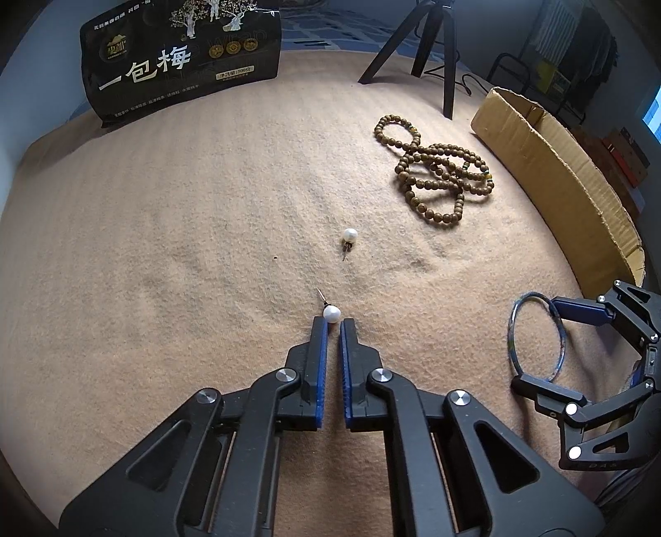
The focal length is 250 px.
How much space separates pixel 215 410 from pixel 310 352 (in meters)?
0.042

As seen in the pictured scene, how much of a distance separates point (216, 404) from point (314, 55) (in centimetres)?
42.7

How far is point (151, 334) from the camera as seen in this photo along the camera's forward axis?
107 mm

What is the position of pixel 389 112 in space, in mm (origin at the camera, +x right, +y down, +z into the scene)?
(61, -157, 231)

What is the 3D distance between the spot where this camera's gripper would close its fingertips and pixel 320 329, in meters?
0.021

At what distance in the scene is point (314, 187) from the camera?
6.45 inches

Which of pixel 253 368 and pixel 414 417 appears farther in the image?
pixel 253 368

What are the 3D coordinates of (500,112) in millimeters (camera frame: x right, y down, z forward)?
(174, -153, 185)

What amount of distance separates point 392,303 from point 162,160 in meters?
0.204

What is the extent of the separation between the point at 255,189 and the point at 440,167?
142 millimetres

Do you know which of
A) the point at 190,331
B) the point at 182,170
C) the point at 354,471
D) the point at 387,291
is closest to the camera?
the point at 354,471

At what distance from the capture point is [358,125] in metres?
0.208

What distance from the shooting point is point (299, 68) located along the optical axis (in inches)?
10.58

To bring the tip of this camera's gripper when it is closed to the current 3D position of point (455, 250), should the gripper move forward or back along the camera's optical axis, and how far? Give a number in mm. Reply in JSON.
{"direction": "forward", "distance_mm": 24}

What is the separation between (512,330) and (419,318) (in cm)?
7.0

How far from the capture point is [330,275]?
13.6 centimetres

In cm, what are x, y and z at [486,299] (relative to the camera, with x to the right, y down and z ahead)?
(9.8, 2.5, 13.9)

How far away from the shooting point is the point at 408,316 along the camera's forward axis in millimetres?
130

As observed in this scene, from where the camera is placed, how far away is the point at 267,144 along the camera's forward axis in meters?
0.181

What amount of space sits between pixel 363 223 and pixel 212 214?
3.72 inches

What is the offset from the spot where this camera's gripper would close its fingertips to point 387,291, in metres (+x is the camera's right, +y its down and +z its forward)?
(0.030, -0.018, 0.004)

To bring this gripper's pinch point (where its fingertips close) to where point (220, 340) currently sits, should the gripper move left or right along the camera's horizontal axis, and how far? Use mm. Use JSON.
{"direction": "left", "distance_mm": 54}

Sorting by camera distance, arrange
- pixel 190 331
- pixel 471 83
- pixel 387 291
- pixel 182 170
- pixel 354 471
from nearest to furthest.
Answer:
pixel 354 471, pixel 190 331, pixel 387 291, pixel 182 170, pixel 471 83

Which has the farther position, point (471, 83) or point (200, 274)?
point (471, 83)

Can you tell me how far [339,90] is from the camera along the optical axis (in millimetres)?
243

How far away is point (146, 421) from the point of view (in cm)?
8.4
